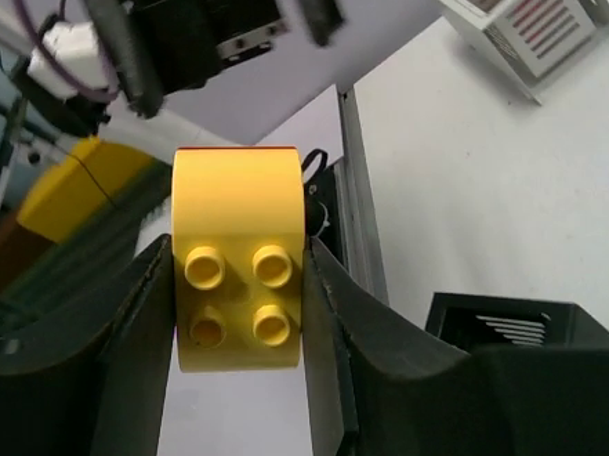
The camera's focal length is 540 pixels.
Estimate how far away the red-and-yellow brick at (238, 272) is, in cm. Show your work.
True span ~ 5.6 cm
Edges: (238, 147), (238, 369)
Span in pixels = 369 - 147 = 222 px
Depth = focal length * true span / span in pixels = 540 * 5.6 / 222 = 13.6 cm
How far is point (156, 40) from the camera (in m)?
0.31
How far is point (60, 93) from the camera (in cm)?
58.8
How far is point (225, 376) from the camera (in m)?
0.77
